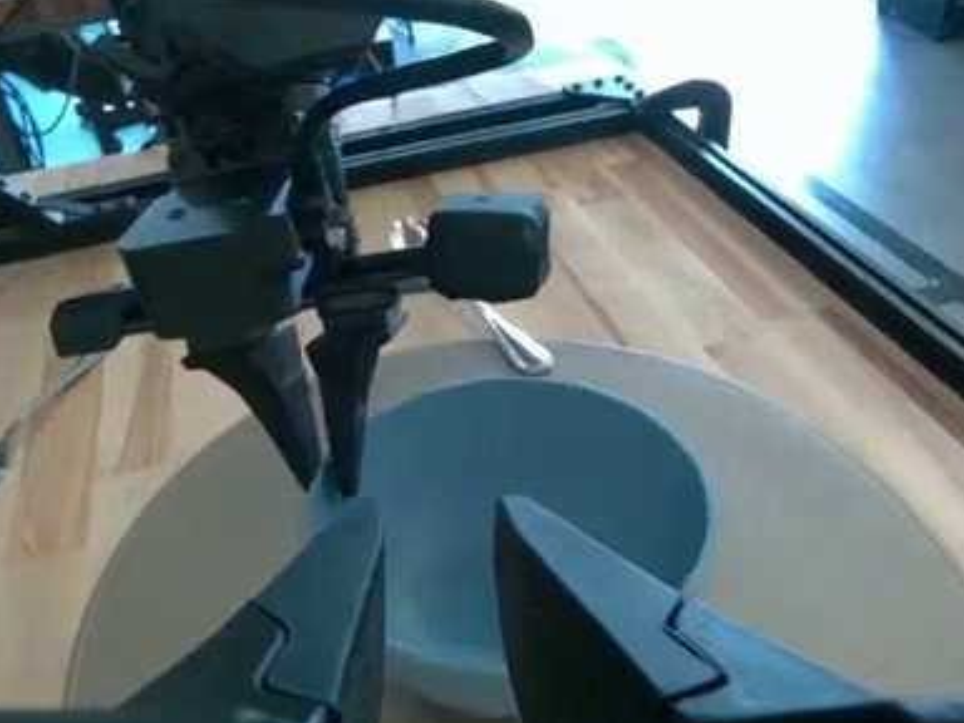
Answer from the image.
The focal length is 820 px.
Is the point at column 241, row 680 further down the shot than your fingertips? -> Yes
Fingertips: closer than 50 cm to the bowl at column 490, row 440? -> Yes
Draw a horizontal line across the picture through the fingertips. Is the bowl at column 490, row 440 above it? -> Yes
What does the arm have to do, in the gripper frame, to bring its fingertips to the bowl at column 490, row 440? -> Right by 3.8 cm, then down by 8.5 cm, then forward by 23.1 cm
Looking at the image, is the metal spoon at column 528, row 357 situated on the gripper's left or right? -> Right
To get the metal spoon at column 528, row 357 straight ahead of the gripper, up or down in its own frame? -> Down
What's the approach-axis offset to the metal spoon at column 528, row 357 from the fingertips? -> 35.9 cm
